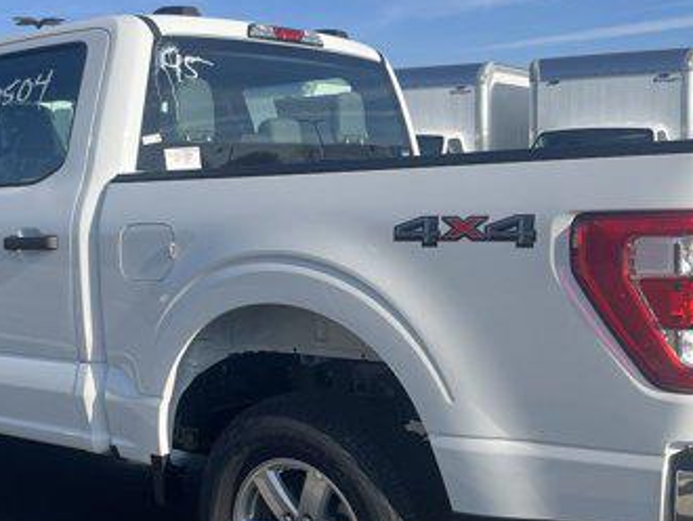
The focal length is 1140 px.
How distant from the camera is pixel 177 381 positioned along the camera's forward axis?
366cm

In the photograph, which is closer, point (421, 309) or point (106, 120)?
point (421, 309)

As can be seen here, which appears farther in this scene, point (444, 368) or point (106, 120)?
point (106, 120)

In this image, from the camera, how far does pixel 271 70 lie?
4.62 metres

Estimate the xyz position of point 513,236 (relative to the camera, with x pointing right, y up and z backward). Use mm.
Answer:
(415, 60, -2868)

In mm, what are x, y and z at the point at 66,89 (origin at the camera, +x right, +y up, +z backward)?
(-1030, 628, -4149)

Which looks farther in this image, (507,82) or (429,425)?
(507,82)

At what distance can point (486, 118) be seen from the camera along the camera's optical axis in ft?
59.0

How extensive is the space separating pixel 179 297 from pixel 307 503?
753 millimetres

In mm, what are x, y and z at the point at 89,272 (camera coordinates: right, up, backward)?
(-874, -39, -3831)

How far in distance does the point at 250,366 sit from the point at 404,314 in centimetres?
93

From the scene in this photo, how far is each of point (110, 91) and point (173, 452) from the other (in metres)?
1.28

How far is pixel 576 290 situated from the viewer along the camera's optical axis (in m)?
2.80

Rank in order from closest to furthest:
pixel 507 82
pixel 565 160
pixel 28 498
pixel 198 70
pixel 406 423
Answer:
pixel 565 160 → pixel 406 423 → pixel 198 70 → pixel 28 498 → pixel 507 82

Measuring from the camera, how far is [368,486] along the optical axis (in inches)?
126

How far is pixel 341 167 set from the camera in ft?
10.6

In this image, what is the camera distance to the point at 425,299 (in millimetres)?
3038

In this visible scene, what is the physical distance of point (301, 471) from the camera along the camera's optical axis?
3476 mm

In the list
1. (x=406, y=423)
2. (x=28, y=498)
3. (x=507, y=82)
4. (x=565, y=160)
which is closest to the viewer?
(x=565, y=160)

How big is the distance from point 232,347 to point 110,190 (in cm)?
71

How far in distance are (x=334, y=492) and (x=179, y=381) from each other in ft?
2.18

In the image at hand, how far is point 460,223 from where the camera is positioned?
2963 mm

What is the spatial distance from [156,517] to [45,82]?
76.9 inches
